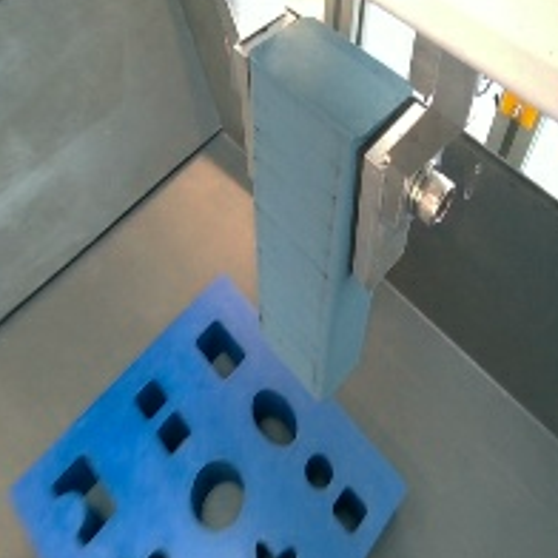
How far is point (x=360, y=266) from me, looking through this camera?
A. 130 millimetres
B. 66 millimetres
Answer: A
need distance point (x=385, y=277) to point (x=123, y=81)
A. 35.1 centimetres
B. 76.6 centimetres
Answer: A
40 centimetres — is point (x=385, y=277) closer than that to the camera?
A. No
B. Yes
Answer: A
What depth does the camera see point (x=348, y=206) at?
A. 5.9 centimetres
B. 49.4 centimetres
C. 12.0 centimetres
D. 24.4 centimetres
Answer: C
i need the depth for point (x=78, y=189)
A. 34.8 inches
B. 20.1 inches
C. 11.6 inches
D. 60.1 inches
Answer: B
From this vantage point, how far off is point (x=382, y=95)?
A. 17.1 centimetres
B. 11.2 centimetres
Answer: B
